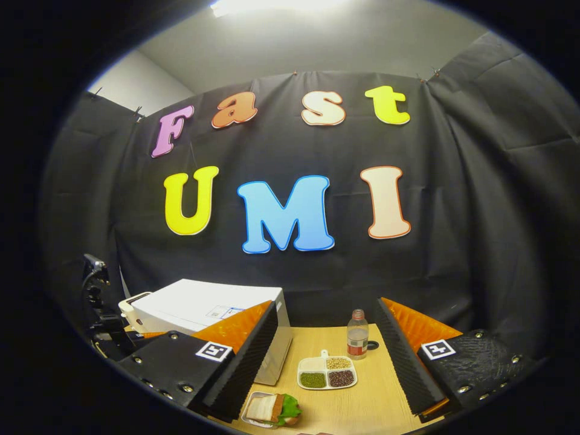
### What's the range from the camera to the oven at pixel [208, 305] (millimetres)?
It's about 435mm away.

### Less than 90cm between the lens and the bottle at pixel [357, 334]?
yes

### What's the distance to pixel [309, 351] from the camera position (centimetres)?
Maybe 46.5cm.

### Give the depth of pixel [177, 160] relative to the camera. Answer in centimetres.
It's about 75.6cm away.

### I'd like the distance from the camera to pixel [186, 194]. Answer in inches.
It's 29.1in away.

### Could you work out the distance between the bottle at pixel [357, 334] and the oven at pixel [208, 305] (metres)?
They're about 0.394m apart.

